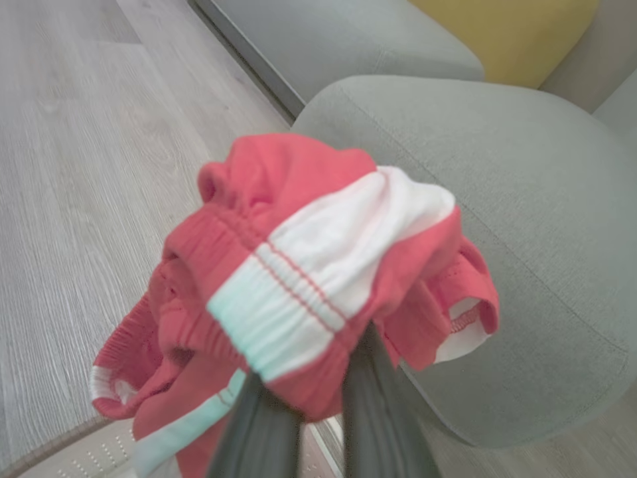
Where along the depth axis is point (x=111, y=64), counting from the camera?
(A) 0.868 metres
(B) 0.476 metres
A
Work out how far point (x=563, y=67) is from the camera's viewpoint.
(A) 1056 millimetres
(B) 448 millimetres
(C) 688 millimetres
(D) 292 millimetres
A
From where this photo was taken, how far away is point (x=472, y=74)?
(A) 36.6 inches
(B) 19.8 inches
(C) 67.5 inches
A
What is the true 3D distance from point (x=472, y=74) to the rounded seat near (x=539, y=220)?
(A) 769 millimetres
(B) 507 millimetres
A
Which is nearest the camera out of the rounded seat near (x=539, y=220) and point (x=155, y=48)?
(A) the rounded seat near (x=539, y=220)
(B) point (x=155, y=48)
A
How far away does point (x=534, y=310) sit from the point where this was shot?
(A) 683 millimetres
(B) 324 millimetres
B
